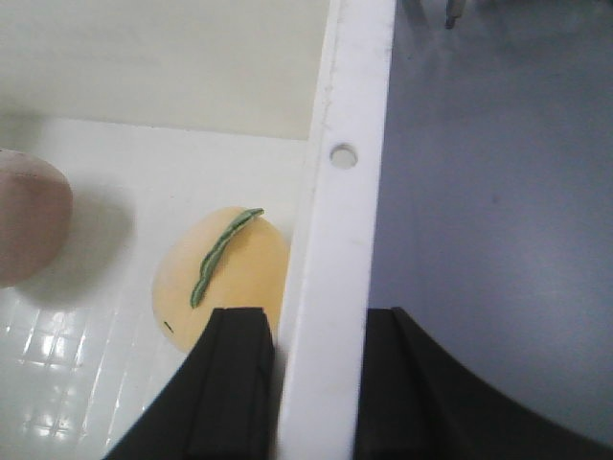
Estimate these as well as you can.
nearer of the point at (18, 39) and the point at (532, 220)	the point at (18, 39)
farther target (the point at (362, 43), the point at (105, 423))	the point at (105, 423)
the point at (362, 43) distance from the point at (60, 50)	24.6 cm
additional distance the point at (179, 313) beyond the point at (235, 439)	19.6 cm
